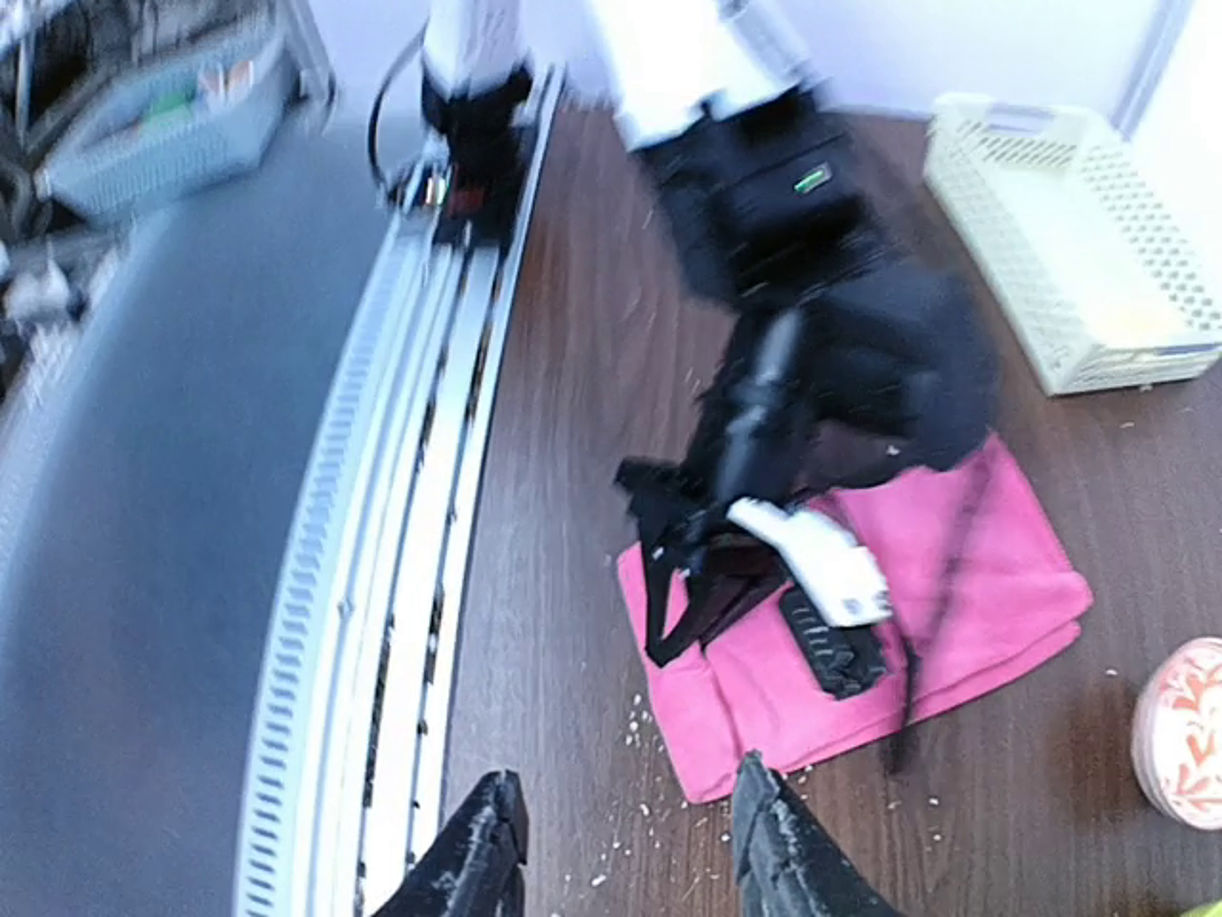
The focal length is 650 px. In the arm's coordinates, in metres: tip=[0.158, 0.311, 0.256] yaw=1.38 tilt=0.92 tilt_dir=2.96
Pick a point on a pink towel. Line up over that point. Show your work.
Pink towel: pixel (732, 698)
Going straight down, the gripper lands at: (635, 788)
Gap right in the image ≈ 0.052 m
Gap up in the image ≈ 0.047 m
Image right, in the arm's axes = (cos(yaw), sin(yaw)) = (cos(1.38), sin(1.38)) = (0.190, 0.982)
Image up, in the arm's axes = (-sin(yaw), cos(yaw)) = (-0.982, 0.190)
Move = gap right × image right + gap up × image up = 0.052 × (0.190, 0.982) + 0.047 × (-0.982, 0.190) = (-0.036, 0.060) m
New position = tip + move = (0.158, 0.311) + (-0.036, 0.060) = (0.122, 0.371) m
Distance to move = √((-0.036)² + 0.060²) = 0.070 m
Lined up before the move (within 0.02 m)? 0.070 ≥ 0.02, so no
